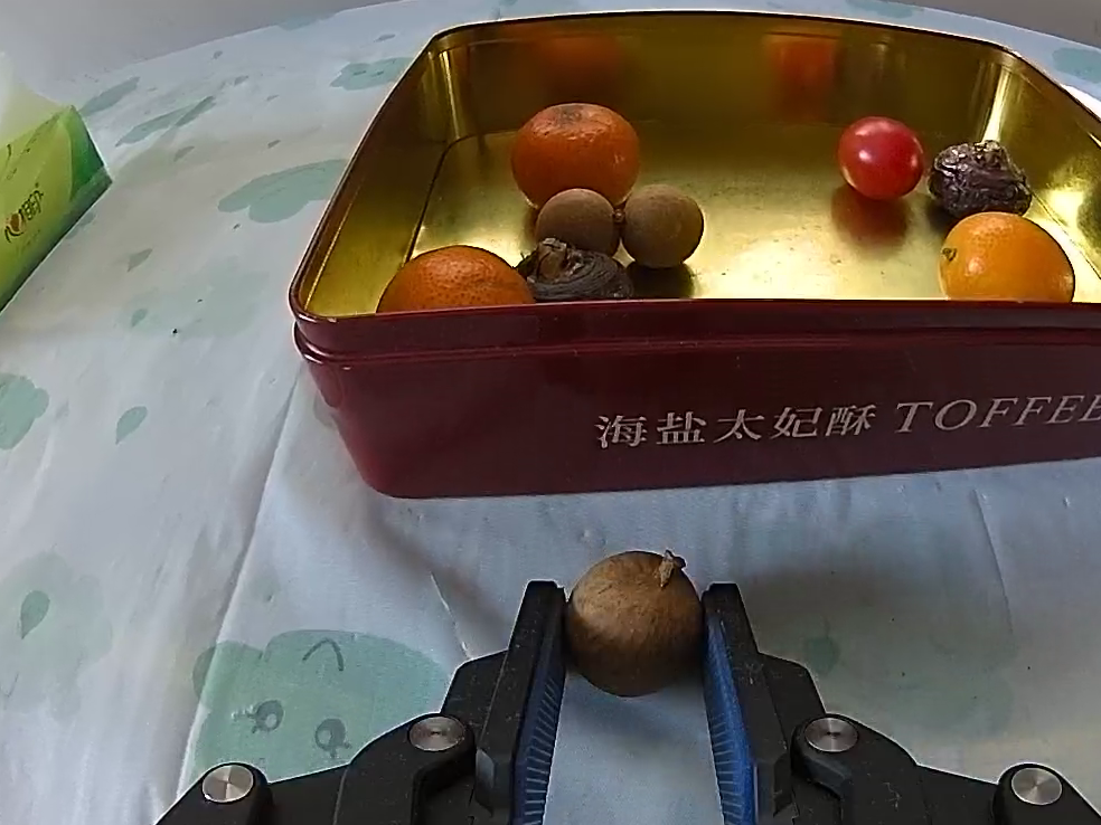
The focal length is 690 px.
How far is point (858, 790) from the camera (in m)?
0.066
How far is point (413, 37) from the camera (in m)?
0.363
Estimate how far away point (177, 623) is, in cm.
12.6
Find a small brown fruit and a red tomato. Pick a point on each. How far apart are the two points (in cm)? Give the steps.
Small brown fruit: pixel (634, 607), depth ≈ 10.8 cm
Red tomato: pixel (877, 153), depth ≈ 21.0 cm
Difference in the image plane ≈ 14.7 cm
Depth difference = 21.0 − 10.8 = 10.2 cm
Distance = √(difference in the image plane² + depth difference²) = √(14.7² + 10.2²) = 17.9 cm
